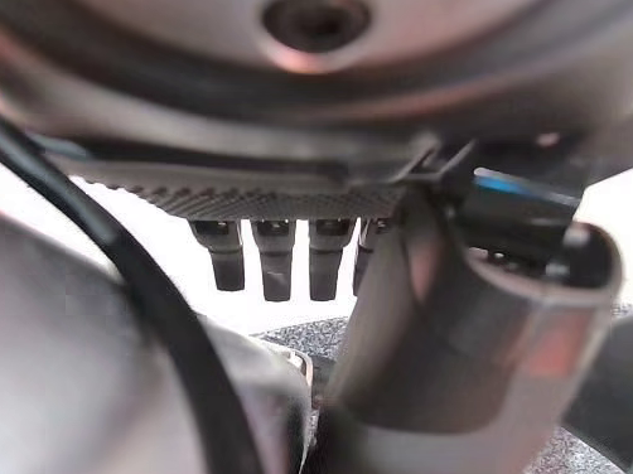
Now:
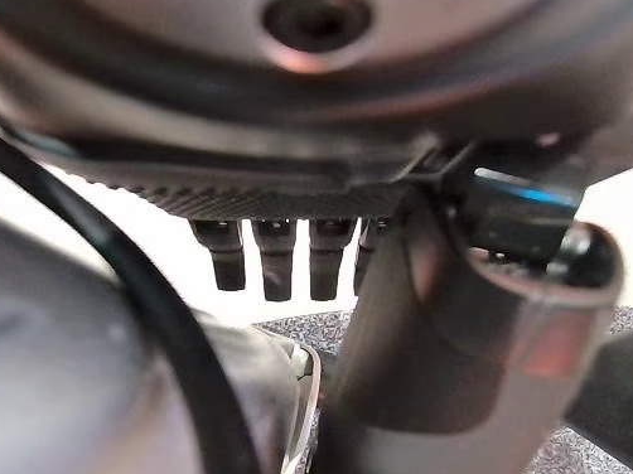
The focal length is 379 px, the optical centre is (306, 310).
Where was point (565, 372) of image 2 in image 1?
on the gripper
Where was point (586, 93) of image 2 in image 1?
on the gripper
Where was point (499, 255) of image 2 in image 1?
on the gripper
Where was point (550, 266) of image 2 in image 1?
on the gripper
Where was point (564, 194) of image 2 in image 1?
on the gripper
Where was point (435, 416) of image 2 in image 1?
on the gripper
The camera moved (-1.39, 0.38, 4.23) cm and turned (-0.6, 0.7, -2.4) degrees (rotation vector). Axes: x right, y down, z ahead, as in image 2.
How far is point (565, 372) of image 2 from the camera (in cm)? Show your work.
Same point in image 1: it moves with the camera, so can't triangulate
Depth ≈ 6.1 cm
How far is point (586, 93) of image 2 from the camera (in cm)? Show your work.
Same point in image 1: it moves with the camera, so can't triangulate
Depth ≈ 4.6 cm
